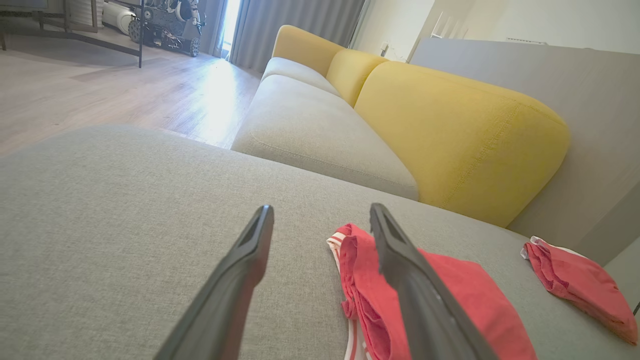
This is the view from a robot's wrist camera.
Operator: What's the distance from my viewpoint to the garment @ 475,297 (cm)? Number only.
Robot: 23.7
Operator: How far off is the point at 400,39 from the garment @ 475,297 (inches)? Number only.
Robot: 85.6
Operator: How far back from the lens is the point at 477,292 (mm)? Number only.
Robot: 242
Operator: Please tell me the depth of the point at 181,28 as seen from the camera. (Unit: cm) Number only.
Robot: 258.2
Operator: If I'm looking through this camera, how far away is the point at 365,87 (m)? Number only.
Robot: 1.511
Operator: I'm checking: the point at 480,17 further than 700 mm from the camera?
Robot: yep
